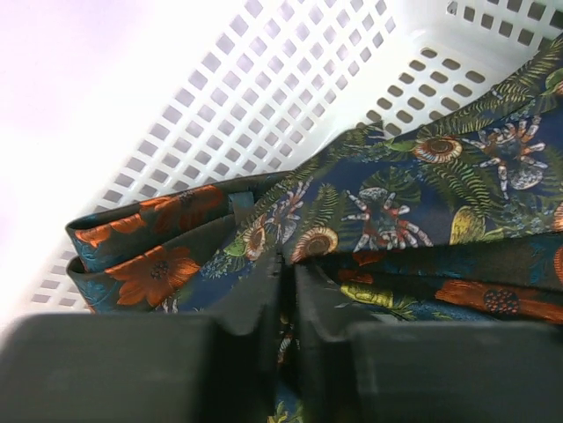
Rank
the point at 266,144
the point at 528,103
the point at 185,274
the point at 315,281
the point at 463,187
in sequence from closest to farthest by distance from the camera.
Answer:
the point at 315,281, the point at 463,187, the point at 528,103, the point at 185,274, the point at 266,144

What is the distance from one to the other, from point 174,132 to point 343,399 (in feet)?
0.526

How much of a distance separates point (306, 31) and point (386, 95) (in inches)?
2.54

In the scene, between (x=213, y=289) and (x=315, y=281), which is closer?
(x=315, y=281)

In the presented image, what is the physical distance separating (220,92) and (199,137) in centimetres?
2.6

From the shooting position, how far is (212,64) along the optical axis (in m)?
0.156

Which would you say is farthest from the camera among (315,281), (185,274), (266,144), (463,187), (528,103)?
(266,144)

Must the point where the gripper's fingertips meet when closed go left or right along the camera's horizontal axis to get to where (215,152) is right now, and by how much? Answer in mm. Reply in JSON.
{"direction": "left", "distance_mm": 40}

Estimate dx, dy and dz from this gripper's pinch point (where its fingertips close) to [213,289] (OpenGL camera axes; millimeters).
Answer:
(-35, -17, -10)

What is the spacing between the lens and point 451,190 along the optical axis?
0.407 feet

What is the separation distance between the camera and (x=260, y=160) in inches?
8.18

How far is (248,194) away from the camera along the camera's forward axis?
19.7cm

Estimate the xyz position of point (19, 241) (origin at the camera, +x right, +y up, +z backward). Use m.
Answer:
(-0.131, -0.015, -0.167)

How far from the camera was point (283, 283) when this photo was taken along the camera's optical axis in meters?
0.118

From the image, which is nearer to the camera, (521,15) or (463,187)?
(463,187)

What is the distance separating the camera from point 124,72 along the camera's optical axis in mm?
143

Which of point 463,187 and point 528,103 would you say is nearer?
point 463,187

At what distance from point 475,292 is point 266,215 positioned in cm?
9.7

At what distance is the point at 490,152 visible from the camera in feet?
0.435

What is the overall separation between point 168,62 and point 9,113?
6.4cm

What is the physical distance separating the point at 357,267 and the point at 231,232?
0.070 metres

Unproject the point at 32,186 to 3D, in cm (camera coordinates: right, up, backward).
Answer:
(-11.4, 1.2, -15.3)

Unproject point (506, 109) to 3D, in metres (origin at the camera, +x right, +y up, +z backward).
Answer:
(0.097, 0.045, -0.149)

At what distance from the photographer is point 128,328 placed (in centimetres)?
3.3

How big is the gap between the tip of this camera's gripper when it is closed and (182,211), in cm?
7.0

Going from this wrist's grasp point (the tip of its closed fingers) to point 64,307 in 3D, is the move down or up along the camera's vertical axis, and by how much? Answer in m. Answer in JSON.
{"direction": "down", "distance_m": 0.038}

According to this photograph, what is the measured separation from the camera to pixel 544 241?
0.448 feet
